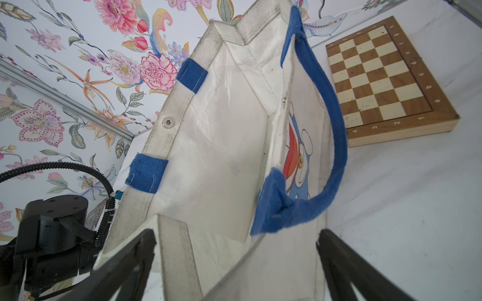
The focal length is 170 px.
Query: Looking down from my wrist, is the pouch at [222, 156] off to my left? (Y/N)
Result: Y.
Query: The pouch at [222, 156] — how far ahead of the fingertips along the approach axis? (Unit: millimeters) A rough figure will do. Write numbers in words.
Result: One hundred seventy-five millimetres.
